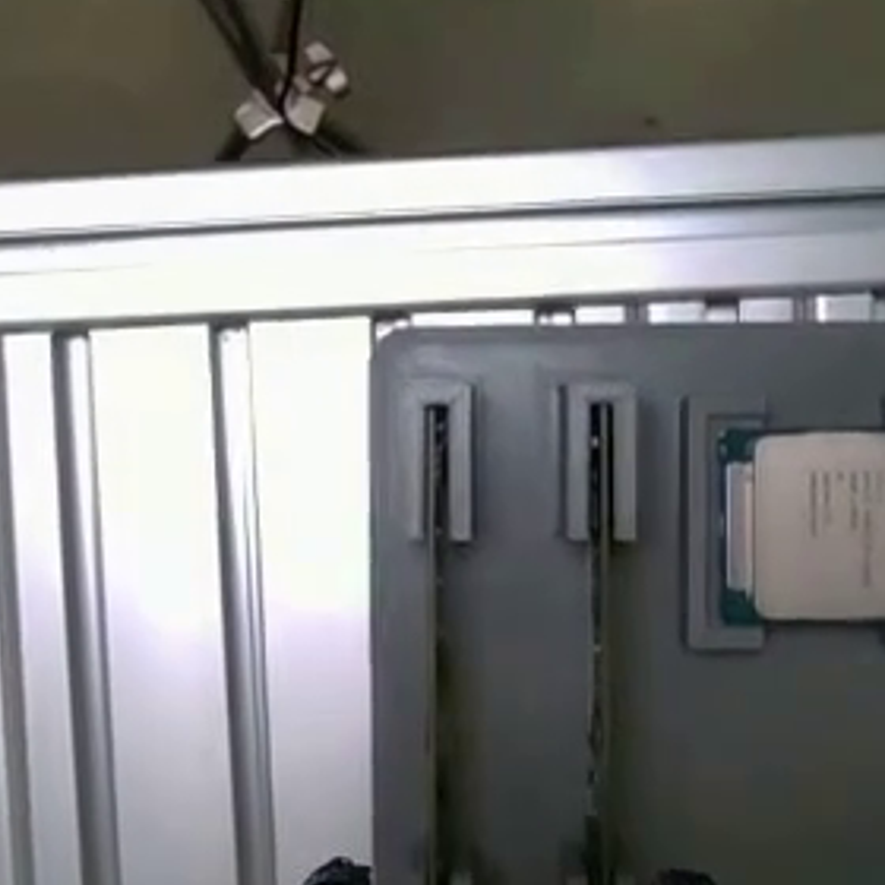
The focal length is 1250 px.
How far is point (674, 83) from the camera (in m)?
1.134
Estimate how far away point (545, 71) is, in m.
1.134
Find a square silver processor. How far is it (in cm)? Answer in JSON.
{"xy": [839, 513], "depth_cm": 27.6}
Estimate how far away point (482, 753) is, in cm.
29.4
